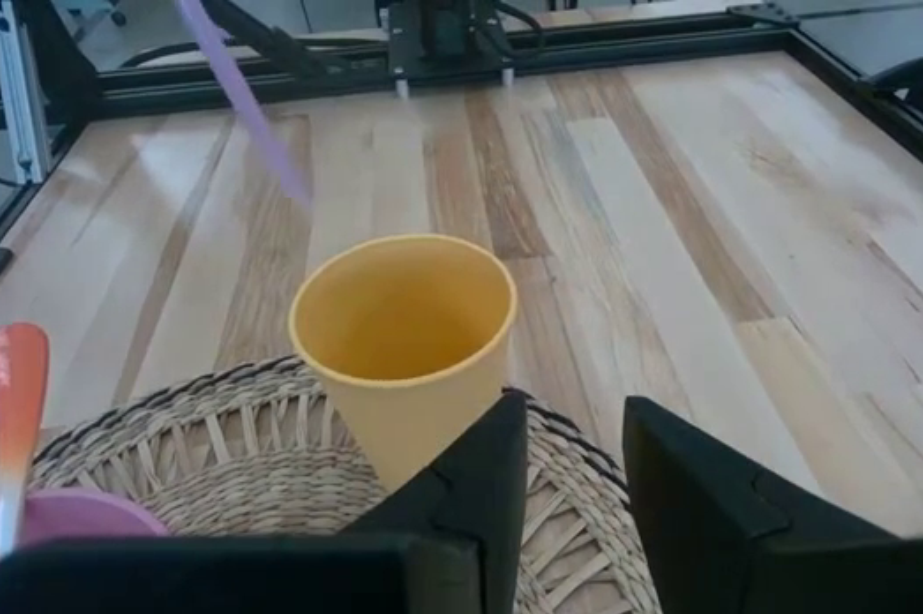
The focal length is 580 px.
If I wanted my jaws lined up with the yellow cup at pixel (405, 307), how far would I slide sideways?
That's 0.061 m left.
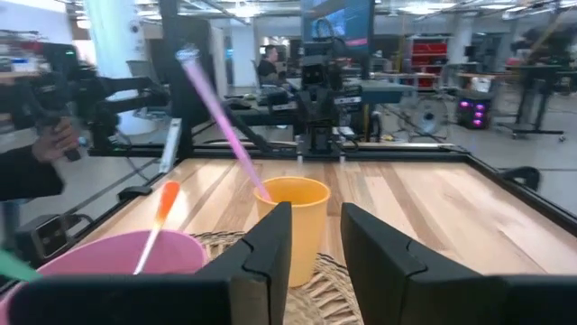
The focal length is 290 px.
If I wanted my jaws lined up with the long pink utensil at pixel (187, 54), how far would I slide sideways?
That's 0.078 m left.
